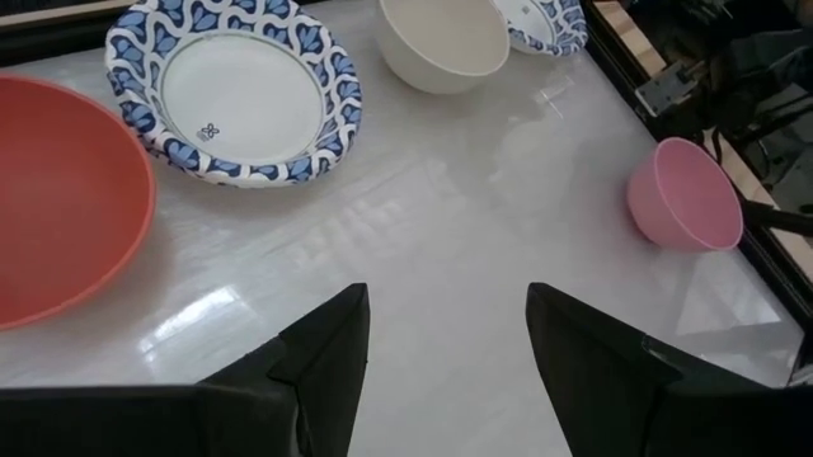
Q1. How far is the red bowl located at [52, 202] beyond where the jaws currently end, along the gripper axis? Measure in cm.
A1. 16.6 centimetres.

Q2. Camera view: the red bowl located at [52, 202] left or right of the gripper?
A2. Left.

